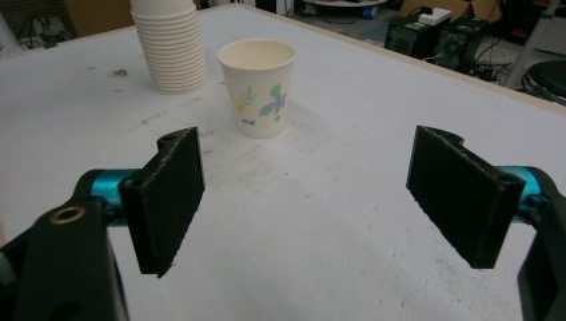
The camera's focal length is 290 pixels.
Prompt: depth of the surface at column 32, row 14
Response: Estimated at 1905 millimetres.

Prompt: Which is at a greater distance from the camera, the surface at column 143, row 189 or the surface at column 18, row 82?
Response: Looks like the surface at column 18, row 82.

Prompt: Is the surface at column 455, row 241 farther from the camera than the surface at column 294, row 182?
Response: no

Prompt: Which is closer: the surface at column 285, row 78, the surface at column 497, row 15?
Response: The surface at column 285, row 78, I think.

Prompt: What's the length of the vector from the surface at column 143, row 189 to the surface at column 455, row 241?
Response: approx 88 millimetres

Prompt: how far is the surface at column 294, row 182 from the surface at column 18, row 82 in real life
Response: Best guess: 415 millimetres.

